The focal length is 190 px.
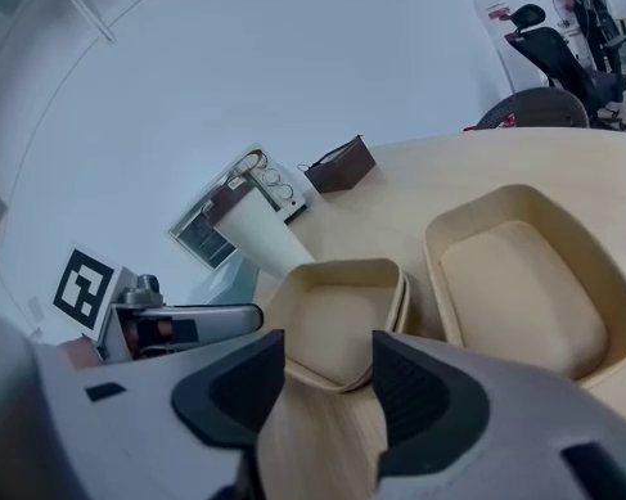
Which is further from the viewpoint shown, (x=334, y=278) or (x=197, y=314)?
(x=334, y=278)

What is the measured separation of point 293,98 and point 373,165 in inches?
20.91

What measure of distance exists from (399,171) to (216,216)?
38.6 cm

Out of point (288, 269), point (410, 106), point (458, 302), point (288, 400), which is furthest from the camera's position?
point (410, 106)

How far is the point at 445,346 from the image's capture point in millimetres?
78

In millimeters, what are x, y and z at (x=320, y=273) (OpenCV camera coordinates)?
(10, 30, 248)

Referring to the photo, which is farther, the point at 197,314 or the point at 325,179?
the point at 325,179

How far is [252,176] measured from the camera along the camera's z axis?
55.6cm

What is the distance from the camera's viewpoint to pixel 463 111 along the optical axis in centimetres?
88.8

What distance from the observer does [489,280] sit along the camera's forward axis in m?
0.13

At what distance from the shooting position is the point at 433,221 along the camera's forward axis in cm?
16.2

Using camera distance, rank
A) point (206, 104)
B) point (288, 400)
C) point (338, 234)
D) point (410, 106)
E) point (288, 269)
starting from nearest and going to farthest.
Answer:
point (288, 400) < point (288, 269) < point (338, 234) < point (206, 104) < point (410, 106)

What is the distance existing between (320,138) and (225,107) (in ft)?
1.45

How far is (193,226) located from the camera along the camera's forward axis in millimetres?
569

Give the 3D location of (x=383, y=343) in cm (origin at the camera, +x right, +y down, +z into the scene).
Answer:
(3.6, 5.0, 9.3)

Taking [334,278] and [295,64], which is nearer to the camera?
[334,278]

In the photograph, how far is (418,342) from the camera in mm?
87

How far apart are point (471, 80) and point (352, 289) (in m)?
1.72

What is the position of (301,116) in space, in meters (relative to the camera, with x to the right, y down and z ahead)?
(-0.059, -0.593, 0.750)

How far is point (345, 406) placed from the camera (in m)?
0.14

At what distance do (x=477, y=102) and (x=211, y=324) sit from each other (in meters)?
1.83

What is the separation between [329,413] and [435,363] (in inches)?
5.20

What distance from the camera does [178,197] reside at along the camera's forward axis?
754mm
